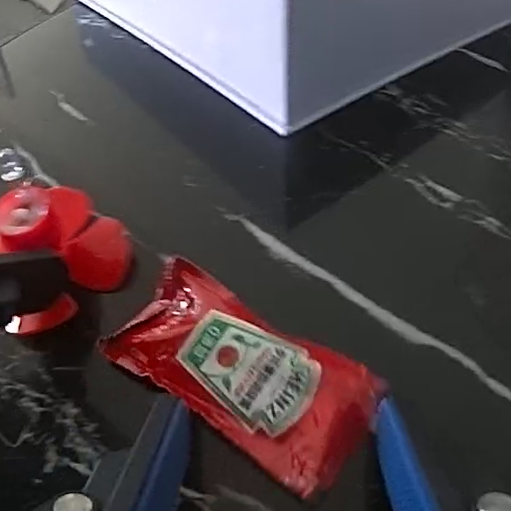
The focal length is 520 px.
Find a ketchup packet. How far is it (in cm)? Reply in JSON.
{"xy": [293, 402], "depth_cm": 12.6}
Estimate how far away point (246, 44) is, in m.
0.179
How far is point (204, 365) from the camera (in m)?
0.130
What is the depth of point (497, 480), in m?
0.119
